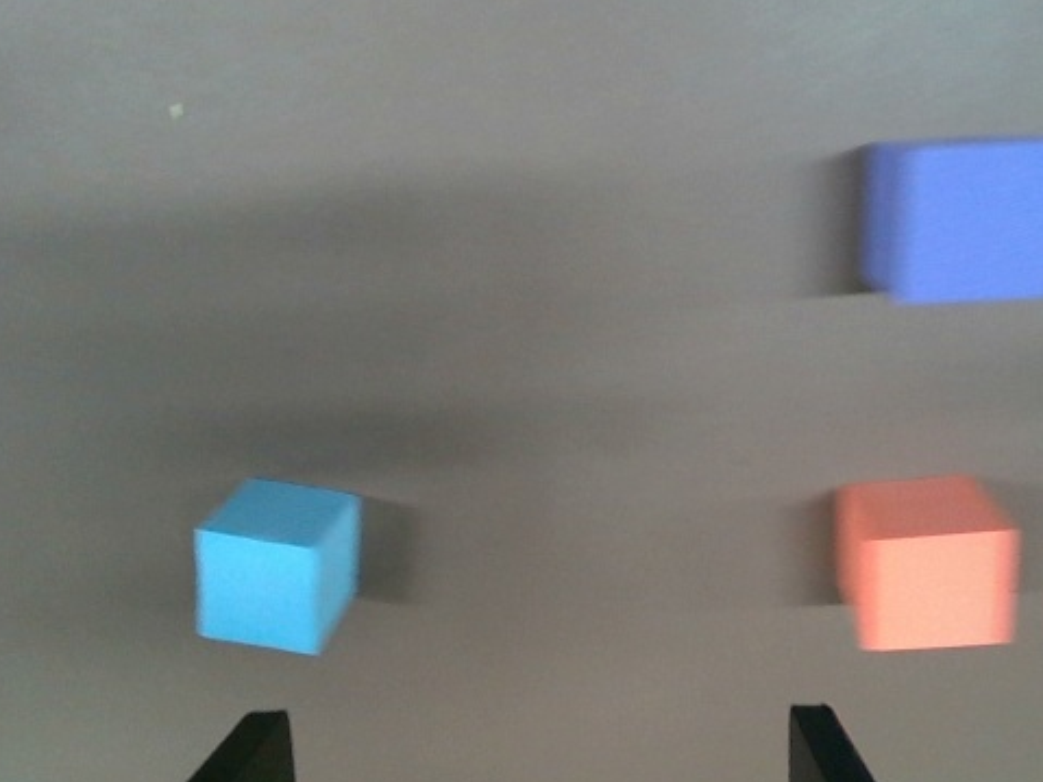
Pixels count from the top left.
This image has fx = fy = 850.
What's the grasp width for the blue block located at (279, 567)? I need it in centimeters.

about 8.4 centimeters

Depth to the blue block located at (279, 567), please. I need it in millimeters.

about 398 millimeters

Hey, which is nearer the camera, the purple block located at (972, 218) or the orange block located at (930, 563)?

the purple block

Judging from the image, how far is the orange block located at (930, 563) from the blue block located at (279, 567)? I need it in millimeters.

about 302 millimeters

